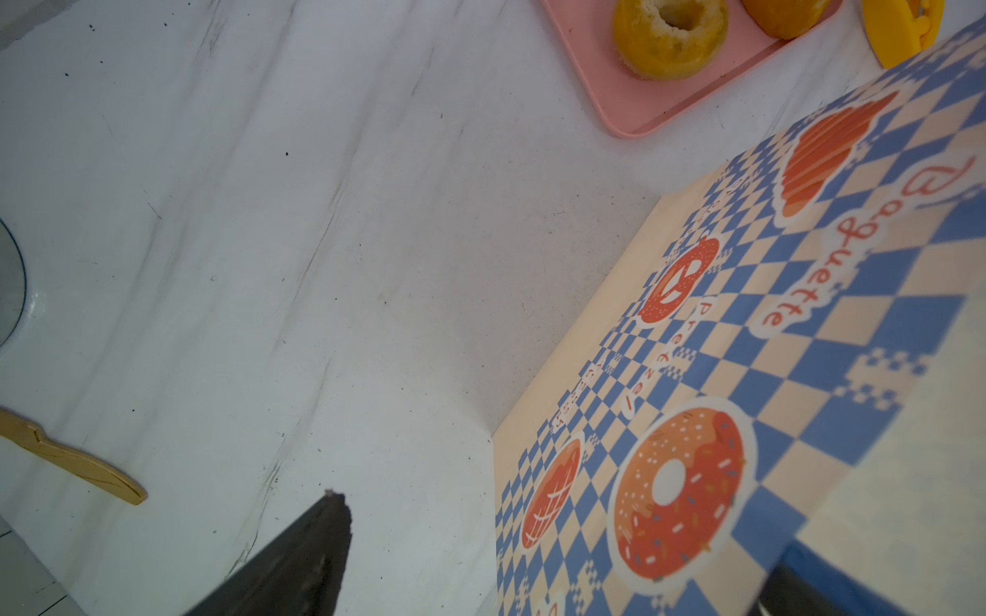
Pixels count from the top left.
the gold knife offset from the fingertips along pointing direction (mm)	144
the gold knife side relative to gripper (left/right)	left
